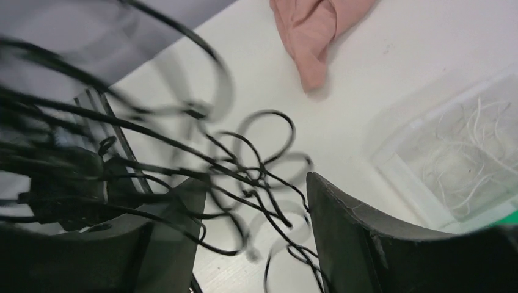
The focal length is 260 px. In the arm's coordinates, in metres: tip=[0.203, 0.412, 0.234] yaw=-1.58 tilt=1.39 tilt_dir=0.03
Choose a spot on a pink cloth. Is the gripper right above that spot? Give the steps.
Pink cloth: at (311, 21)
Spot straight below the gripper: (294, 240)
Gap right in the picture ≈ 0.060 m
Gap up in the picture ≈ 0.356 m
Picture right, in the arm's axes = (cos(yaw), sin(yaw)) = (cos(-1.58), sin(-1.58)) = (-0.009, -1.000)
Picture up, in the arm's axes = (-sin(yaw), cos(yaw)) = (1.000, -0.009)
Move = gap right × picture right + gap up × picture up = 0.060 × (-0.009, -1.000) + 0.356 × (1.000, -0.009) = (0.355, -0.063) m
Target = tip + move = (0.203, 0.412) + (0.355, -0.063) = (0.558, 0.349) m
Length of the move = √(0.355² + (-0.063)²) = 0.361 m
Lined up (within 0.02 m)? 0.361 ≥ 0.02, so no
